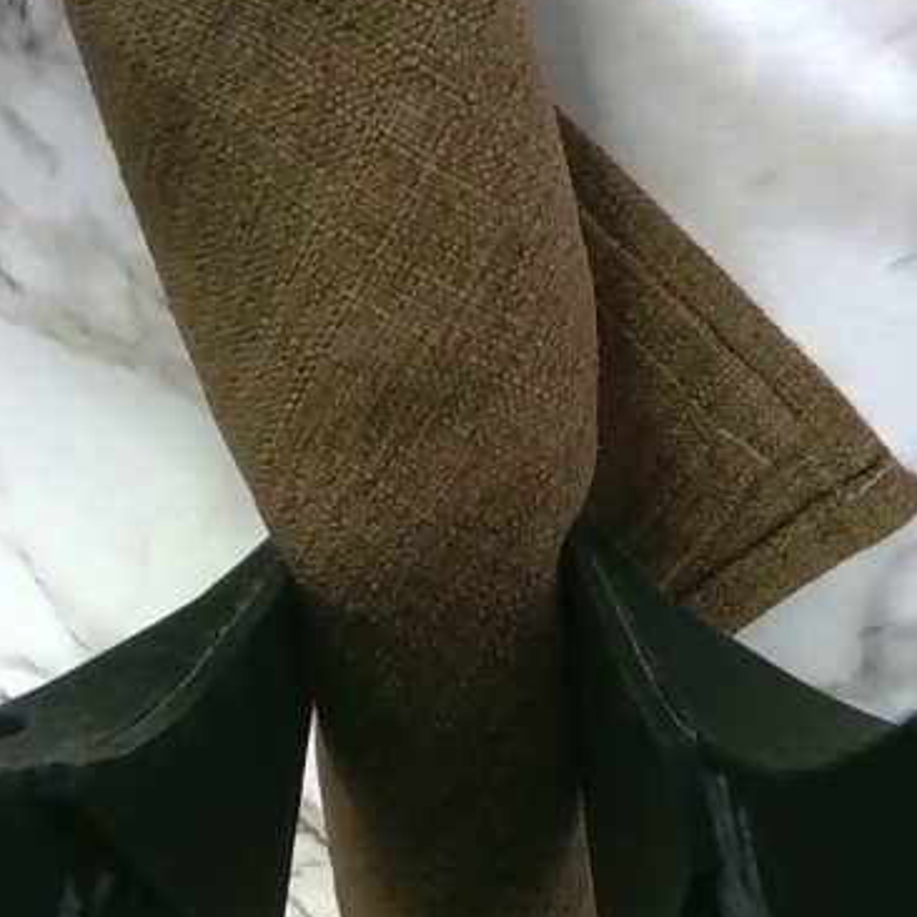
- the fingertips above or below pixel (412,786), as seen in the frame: above
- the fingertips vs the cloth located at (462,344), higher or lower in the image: lower
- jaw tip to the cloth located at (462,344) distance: 4.6 cm
